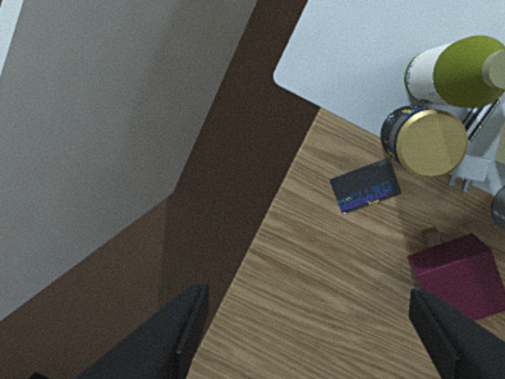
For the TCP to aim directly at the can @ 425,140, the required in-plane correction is 138 mm right and 20 mm up.
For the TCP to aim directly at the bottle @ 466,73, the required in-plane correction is 146 mm right and 86 mm up.
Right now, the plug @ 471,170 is 423 mm from the gripper tips.
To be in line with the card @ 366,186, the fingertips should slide 102 mm right.
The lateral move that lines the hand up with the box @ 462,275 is 213 mm right.
